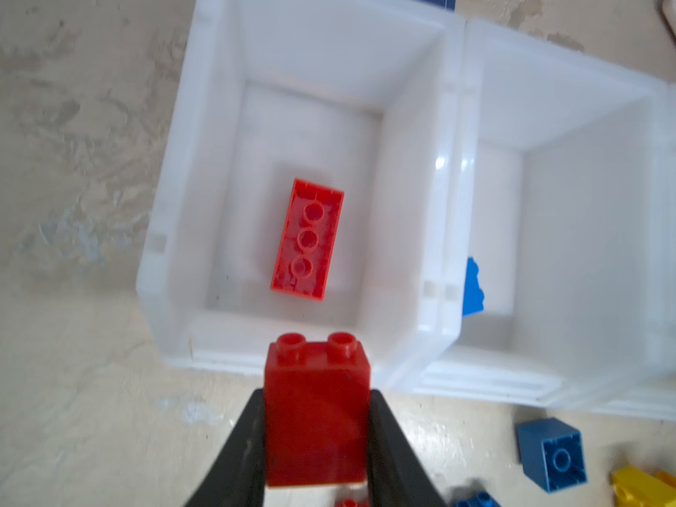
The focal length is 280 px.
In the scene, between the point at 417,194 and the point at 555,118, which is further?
the point at 555,118

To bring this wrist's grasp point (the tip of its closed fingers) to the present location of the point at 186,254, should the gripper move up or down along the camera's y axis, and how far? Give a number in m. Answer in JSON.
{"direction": "up", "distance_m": 0.048}

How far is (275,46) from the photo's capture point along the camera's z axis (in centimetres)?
15.4

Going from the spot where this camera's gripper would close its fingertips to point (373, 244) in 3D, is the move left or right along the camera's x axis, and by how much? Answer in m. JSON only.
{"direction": "right", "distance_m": 0.029}

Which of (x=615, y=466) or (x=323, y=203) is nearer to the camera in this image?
(x=323, y=203)

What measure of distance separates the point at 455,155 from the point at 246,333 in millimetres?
129

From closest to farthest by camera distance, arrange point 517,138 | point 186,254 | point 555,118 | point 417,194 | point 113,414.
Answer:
point 186,254
point 417,194
point 113,414
point 555,118
point 517,138

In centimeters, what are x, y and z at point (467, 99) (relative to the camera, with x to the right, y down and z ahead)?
(6.0, -6.7, 13.5)

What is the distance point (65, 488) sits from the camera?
0.157 meters

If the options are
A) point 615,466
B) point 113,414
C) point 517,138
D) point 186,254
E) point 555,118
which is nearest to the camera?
point 186,254

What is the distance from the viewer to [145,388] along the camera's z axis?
0.553 ft

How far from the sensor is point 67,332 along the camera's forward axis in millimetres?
160

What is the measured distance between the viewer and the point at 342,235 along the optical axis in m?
0.198

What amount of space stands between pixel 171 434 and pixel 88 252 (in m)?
0.116

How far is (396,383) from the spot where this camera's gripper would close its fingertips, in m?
0.079

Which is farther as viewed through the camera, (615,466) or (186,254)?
(615,466)

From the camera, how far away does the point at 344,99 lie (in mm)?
192

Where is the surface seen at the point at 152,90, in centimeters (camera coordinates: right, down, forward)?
(-12.3, -10.1, 17.8)

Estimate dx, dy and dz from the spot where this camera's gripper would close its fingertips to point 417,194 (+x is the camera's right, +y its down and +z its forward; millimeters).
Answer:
(45, -75, 45)

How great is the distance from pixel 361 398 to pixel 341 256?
11.8 cm

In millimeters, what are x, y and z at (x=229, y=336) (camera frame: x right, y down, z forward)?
(-55, 39, 139)

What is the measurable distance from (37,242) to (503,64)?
27.9cm

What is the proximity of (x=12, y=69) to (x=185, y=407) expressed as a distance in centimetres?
22.5

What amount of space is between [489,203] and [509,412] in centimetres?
14.7

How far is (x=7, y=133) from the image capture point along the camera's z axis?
158mm

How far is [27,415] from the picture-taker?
154mm

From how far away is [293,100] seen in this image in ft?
0.640
